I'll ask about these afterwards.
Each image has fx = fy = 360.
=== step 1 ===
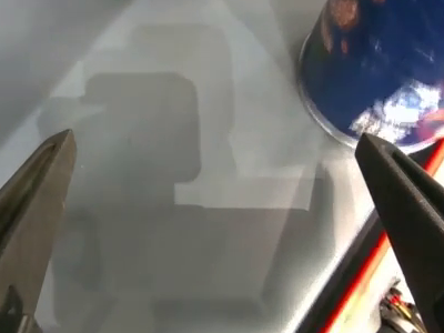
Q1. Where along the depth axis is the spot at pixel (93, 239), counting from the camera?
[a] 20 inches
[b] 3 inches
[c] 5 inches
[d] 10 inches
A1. [c]

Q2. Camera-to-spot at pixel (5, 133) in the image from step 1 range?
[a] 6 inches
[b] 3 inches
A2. [a]

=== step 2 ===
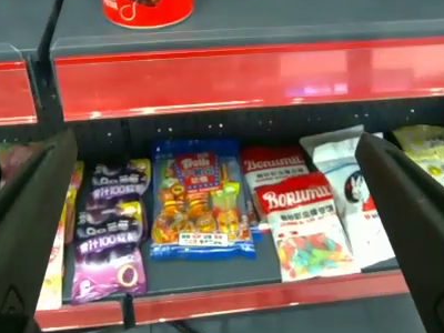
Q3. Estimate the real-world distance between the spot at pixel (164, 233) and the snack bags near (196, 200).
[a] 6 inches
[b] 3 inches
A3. [b]

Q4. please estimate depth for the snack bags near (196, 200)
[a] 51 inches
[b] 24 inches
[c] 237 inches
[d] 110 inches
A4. [b]

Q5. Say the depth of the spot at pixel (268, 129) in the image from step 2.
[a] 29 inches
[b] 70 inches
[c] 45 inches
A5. [a]

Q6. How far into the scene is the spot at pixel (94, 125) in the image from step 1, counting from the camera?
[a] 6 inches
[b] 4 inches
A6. [a]

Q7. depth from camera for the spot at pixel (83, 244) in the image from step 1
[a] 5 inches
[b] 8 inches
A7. [a]

